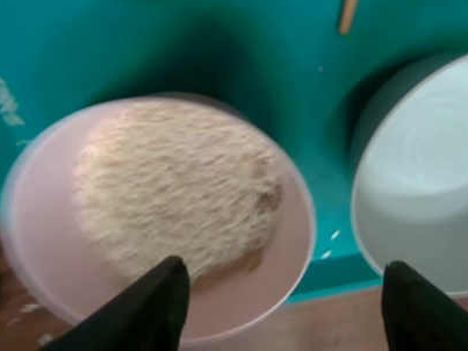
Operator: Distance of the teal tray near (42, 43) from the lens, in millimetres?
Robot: 164 mm
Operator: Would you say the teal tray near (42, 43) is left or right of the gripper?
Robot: left
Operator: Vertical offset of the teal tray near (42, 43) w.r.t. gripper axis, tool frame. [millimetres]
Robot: 39 mm up
